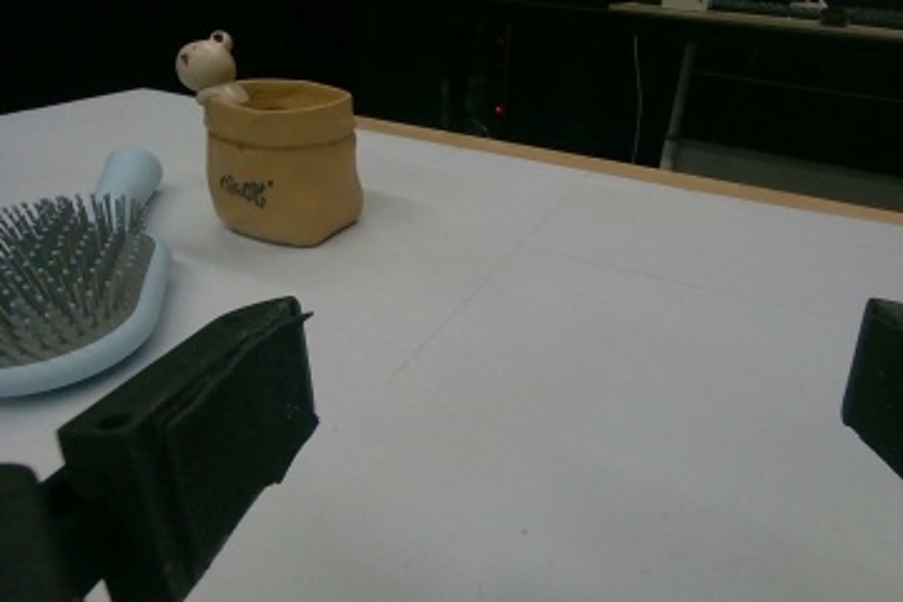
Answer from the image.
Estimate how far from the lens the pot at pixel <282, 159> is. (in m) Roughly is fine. 0.28 meters
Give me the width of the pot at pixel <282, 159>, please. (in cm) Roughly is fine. 8 centimeters
